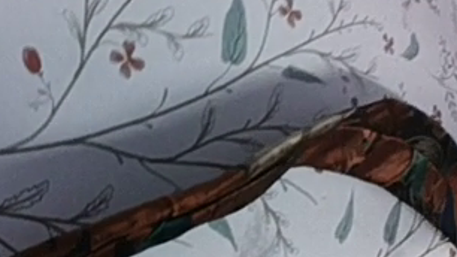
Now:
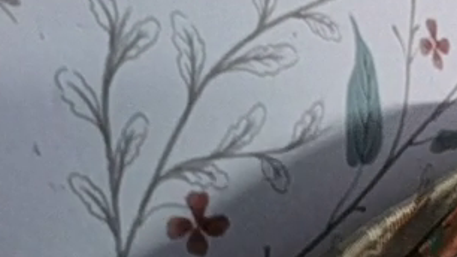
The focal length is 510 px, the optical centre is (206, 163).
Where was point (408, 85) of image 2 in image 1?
[267, 29]
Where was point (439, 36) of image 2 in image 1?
[294, 8]
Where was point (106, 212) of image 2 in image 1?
[79, 35]
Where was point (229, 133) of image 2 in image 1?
[151, 16]
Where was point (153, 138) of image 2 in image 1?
[110, 5]
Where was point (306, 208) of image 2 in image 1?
[192, 75]
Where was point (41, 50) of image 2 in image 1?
out of view
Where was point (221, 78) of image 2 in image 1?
out of view
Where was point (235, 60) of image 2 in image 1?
out of view
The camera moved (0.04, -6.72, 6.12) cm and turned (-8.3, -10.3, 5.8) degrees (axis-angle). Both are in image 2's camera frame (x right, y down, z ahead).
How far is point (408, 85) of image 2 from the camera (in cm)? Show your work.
Match in image 1: (267, 29)
Lens distortion: too large to triangulate
Estimated depth ~ 12.5 cm
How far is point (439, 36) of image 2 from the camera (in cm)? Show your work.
Match in image 1: (294, 8)
Lens distortion: too large to triangulate
Estimated depth ~ 13.2 cm
